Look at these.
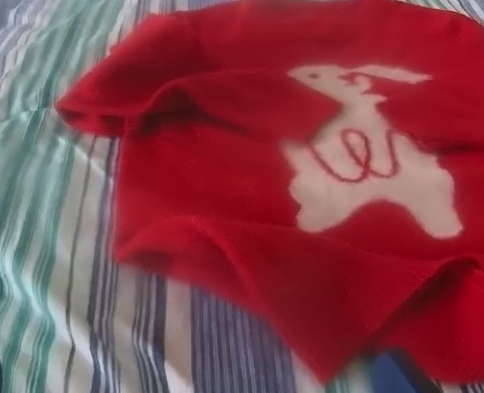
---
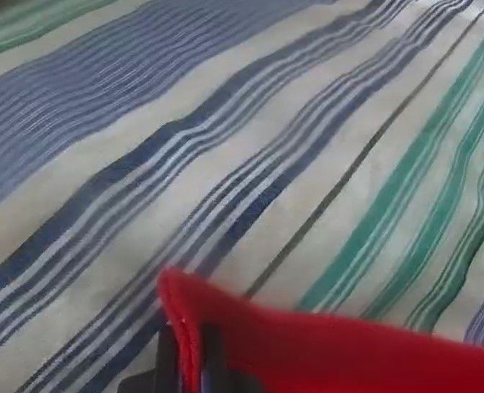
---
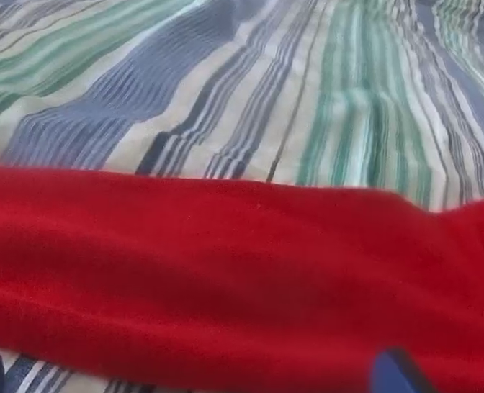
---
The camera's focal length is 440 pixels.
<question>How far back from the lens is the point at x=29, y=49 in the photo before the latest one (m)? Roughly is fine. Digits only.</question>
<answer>0.17</answer>
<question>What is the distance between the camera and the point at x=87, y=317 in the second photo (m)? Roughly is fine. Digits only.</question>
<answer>0.11</answer>
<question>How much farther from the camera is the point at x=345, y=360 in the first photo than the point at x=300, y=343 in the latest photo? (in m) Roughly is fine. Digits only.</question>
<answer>0.05</answer>
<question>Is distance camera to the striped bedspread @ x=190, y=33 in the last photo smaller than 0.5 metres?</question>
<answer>yes</answer>
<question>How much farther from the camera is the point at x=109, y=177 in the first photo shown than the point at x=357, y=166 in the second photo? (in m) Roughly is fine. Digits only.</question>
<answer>0.14</answer>
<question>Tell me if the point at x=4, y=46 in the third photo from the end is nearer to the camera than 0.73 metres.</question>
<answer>yes</answer>
